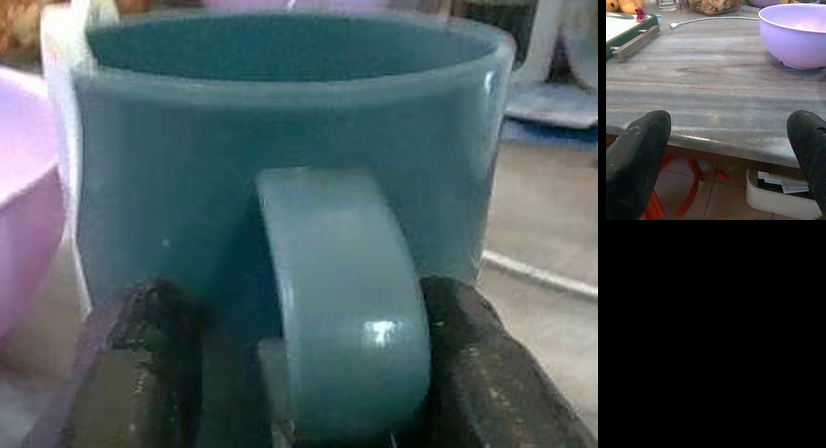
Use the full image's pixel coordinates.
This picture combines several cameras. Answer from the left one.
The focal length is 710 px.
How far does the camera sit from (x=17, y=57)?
44.1cm

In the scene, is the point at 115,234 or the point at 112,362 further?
the point at 115,234

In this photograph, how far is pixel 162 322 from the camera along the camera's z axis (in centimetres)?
8.6

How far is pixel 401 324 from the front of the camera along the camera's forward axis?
7.2cm

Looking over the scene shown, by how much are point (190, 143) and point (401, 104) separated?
28 mm

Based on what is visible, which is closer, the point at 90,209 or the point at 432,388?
the point at 432,388

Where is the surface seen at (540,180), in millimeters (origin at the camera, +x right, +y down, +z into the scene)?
(102, -18, 312)

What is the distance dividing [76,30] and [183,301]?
4.8cm

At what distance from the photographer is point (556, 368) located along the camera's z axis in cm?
19.2

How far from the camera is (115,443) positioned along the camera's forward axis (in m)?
0.061

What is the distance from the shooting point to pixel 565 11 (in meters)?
0.452

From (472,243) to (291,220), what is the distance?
5.5 cm

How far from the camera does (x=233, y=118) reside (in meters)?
0.092

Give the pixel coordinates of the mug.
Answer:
(287, 238)

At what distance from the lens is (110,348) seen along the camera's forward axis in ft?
0.248

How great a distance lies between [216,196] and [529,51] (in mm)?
397

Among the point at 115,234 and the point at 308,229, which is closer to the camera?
the point at 308,229

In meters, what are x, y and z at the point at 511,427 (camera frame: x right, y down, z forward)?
(0.019, 0.018, 0.065)
